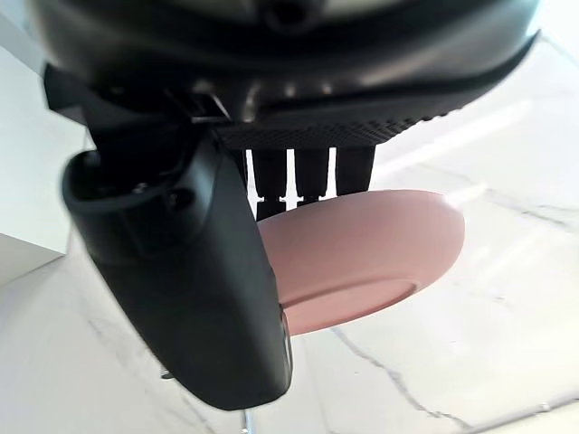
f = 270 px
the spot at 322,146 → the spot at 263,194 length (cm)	5.9
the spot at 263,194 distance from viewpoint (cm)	13.8
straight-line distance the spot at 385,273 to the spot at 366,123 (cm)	5.7
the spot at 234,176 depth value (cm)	6.2
